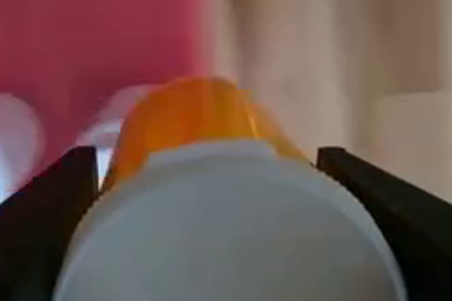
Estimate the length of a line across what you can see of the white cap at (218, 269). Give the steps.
Actual size ≈ 3.9 cm
Endpoints: (64, 269), (398, 269)
Size in pixels = 398 − 64 = 334 px
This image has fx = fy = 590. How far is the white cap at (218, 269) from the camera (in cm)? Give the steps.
Distance from the camera = focal length × actual size ÷ size in pixels = 590 × 3.9 ÷ 334 = 6.9 cm
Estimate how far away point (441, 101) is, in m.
0.25
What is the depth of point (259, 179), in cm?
6.7
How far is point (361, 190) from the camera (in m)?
0.09
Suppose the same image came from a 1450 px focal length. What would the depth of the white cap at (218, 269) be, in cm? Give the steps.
Distance from the camera = focal length × actual size ÷ size in pixels = 1450 × 3.9 ÷ 334 = 16.9 cm
